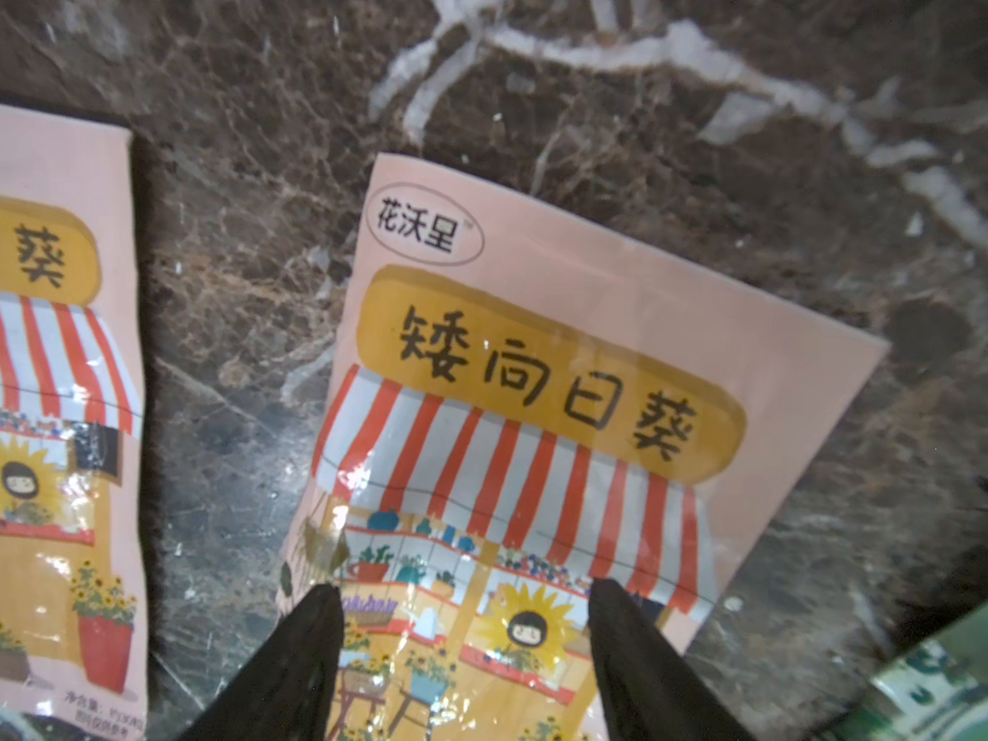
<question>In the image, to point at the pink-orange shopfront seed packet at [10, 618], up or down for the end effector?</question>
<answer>Shift down, then it points at the pink-orange shopfront seed packet at [10, 618].</answer>
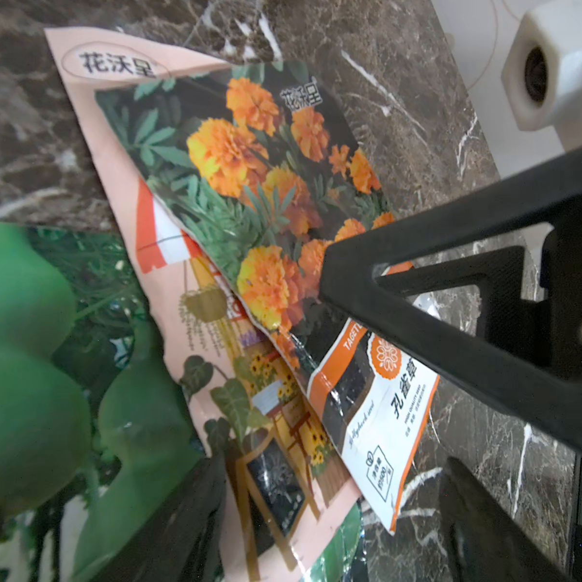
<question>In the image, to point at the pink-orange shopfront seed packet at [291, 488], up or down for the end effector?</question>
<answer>Shift down, then it points at the pink-orange shopfront seed packet at [291, 488].</answer>
